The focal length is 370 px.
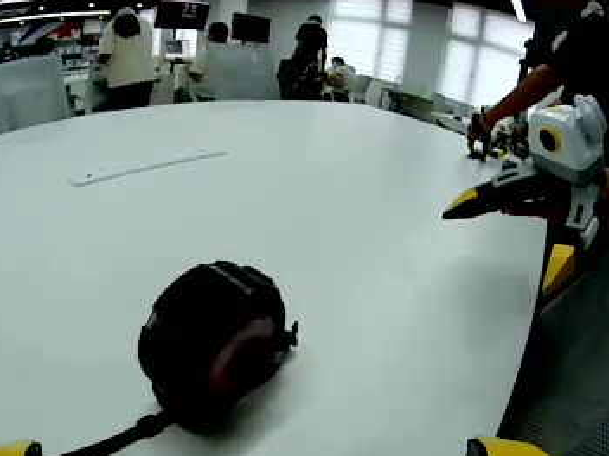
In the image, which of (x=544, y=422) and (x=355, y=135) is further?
(x=355, y=135)

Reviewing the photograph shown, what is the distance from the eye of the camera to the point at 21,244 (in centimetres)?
31.6

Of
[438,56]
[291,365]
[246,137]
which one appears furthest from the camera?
[438,56]

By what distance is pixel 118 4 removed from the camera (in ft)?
17.345

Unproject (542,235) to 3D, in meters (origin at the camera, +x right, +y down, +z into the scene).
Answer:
(0.428, 0.002, 0.561)

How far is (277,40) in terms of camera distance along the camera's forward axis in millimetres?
6330

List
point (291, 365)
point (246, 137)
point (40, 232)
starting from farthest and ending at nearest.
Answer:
point (246, 137), point (40, 232), point (291, 365)

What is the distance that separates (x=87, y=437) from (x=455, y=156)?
1035 mm

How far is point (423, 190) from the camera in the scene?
2.068 feet

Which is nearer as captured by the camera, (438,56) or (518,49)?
(518,49)

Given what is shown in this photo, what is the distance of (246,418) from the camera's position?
0.654ft

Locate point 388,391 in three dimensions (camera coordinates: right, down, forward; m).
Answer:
(0.060, 0.112, 0.233)

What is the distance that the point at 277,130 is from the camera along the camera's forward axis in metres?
0.880

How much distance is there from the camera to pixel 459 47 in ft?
14.864

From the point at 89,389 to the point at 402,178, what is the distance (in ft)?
1.990

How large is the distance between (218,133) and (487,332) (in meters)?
0.677

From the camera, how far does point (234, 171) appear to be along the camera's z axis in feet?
1.884

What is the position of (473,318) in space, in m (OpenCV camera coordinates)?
(0.164, 0.083, 0.320)

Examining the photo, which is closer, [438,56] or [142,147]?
[142,147]

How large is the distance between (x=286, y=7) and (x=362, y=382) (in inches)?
285.45

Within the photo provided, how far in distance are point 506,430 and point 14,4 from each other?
311.99 inches

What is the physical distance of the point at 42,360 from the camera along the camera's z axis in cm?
20.0

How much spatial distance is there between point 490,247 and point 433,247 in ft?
0.346
